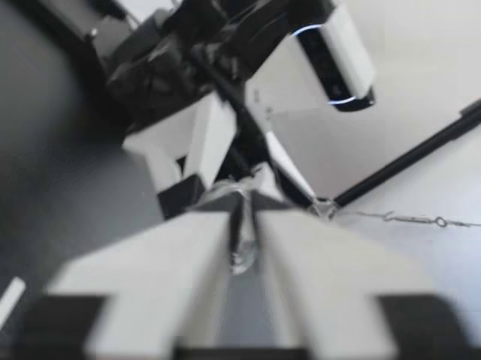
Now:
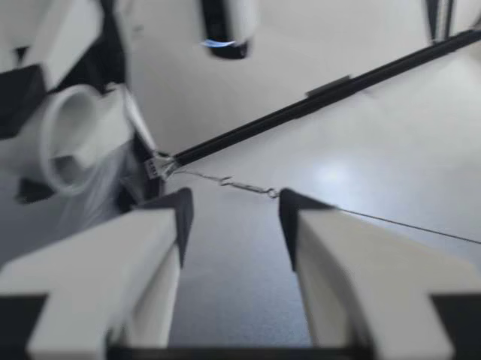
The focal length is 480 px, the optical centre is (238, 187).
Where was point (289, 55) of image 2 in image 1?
[433, 78]
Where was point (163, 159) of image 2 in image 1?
[324, 203]
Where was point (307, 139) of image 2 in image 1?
[469, 159]
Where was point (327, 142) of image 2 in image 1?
out of view
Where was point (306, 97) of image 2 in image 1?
[460, 116]
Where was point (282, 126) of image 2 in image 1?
[440, 151]
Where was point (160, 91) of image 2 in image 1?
[311, 141]
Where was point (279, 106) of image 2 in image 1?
[432, 131]
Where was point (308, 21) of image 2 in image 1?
[447, 41]
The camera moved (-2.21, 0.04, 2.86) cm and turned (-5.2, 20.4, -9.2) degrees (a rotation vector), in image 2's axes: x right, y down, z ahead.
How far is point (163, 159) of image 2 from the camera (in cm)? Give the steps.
Match in image 1: (324, 203)
Lens distortion: small
Without the rotation = (324, 203) rotated by (5.2, -20.4, 9.2) degrees = (152, 159)
Parallax in x = 152 − 163 = -11 px
Pixels from centre = 152 − 238 = -86 px
Depth = (focal length × move right − pixels from centre × move ahead) ÷ parallax = (480 × (-2.21) − (-86) × 2.86) ÷ (-11) = (-1060.8 − (-245.96)) ÷ (-11) = -814.84 ÷ (-11) = 74.1 cm
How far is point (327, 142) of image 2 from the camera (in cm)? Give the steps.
Match in image 1: out of view, so can't triangulate
Depth ≈ 68.7 cm
